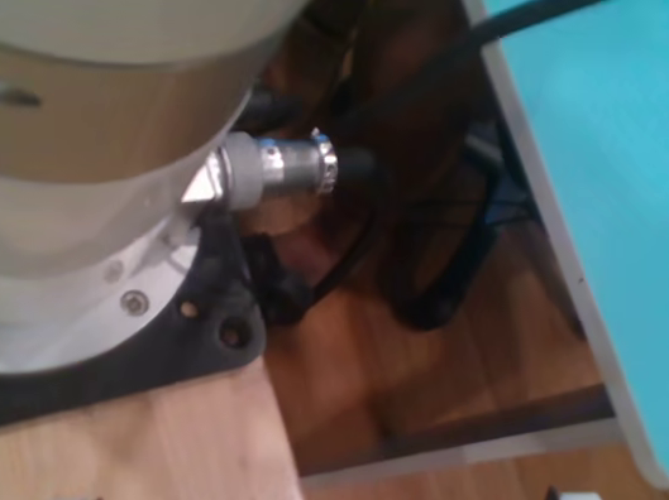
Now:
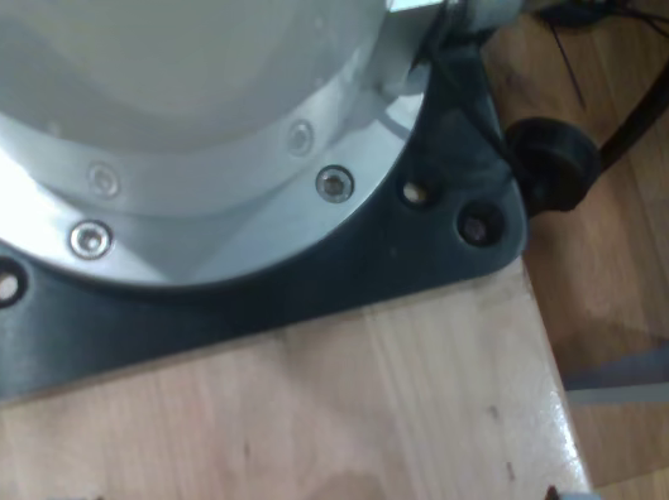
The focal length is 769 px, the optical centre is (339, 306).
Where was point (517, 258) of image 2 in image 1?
[259, 356]
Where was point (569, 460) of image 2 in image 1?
[292, 495]
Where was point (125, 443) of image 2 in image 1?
out of view
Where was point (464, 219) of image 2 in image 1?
[224, 329]
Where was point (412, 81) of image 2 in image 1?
[189, 237]
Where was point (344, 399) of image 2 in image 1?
[135, 457]
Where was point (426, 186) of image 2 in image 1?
[197, 305]
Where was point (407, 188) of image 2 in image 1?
[184, 307]
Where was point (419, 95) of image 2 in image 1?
[194, 246]
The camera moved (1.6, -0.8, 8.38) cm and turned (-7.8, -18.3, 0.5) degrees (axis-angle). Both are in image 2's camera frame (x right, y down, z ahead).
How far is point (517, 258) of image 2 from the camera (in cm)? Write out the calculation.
Same point in image 1: (259, 356)
Lens distortion: small
Without the rotation = (259, 356) rotated by (7.8, 18.3, -0.5) degrees = (508, 250)
Disparity in x = 508 - 517 = -9 px, too small to triangulate
Depth by eye: about 19.3 cm
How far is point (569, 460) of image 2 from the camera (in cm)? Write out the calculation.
Same point in image 1: (292, 495)
Lens distortion: small
Without the rotation = (292, 495) rotated by (7.8, 18.3, -0.5) degrees = (542, 390)
Disparity in y = 390 - 460 = -70 px
Pixels from centre = 390 - 306 = 84 px
Depth = (focal length * move down - pixels from centre * move ahead) / disparity = (769 * (-0.8) - 84 * 8.38) / (-70) = (-615.2 - 703.92) / (-70) = -1319.12 / (-70) = 18.8 cm
